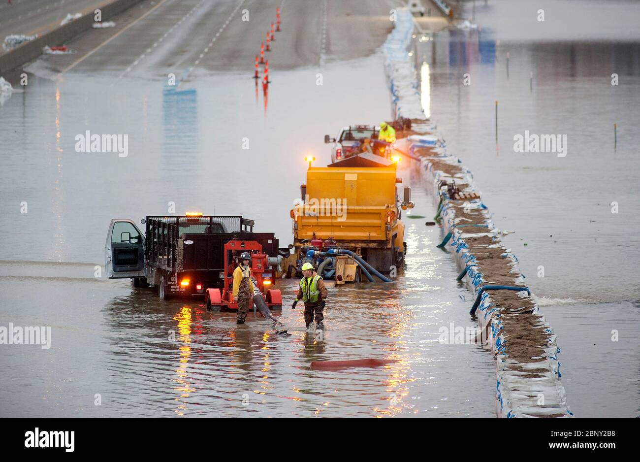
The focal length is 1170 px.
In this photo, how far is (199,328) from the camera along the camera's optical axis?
2395cm

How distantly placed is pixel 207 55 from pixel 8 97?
15847mm

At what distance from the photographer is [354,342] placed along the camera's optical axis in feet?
75.0

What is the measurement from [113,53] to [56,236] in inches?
1846

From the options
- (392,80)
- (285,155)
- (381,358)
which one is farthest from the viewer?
(392,80)

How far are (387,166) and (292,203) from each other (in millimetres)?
7814

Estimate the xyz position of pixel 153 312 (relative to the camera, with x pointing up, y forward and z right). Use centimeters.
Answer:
(-178, 2558, -364)

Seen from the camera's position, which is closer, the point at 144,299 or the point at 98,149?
the point at 144,299

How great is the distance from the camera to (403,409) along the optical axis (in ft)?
62.0

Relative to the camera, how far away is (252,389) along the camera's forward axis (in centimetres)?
1980

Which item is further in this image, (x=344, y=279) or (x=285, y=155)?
(x=285, y=155)

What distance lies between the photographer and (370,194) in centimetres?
3017

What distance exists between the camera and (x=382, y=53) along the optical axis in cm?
7869

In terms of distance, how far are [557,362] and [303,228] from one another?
32.5 ft

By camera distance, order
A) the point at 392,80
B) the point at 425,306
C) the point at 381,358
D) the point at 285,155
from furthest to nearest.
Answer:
the point at 392,80, the point at 285,155, the point at 425,306, the point at 381,358

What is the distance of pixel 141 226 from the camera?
35812 mm

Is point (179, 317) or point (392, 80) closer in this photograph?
point (179, 317)

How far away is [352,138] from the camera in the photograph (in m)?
43.9

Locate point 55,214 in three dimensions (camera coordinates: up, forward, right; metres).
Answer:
(0.51, 37.12, -8.42)

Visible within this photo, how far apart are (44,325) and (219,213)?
12556mm

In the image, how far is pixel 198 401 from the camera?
19156mm

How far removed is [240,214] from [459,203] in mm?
6793

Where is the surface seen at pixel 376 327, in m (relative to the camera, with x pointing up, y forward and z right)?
(-1.99, 24.05, 1.17)
